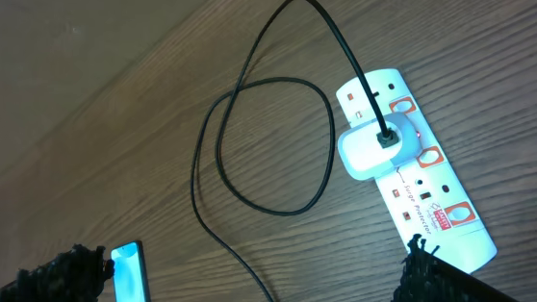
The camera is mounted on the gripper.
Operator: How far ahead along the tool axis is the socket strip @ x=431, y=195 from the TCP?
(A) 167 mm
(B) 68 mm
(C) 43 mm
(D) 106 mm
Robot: (A) 167 mm
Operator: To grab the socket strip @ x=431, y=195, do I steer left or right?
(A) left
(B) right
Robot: (B) right
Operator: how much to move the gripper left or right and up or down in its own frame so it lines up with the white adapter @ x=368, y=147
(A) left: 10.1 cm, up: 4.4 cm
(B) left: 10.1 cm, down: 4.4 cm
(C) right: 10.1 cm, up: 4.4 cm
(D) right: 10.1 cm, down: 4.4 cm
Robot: (D) right: 10.1 cm, down: 4.4 cm
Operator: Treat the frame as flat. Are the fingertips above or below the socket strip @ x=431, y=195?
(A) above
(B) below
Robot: (B) below
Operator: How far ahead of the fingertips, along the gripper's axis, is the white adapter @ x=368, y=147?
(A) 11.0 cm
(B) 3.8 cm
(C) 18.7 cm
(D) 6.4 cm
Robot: (C) 18.7 cm
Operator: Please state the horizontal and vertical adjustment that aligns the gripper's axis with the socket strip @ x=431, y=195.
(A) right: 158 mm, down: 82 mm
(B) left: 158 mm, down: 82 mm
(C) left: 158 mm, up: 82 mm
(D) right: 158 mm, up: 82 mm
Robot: (A) right: 158 mm, down: 82 mm
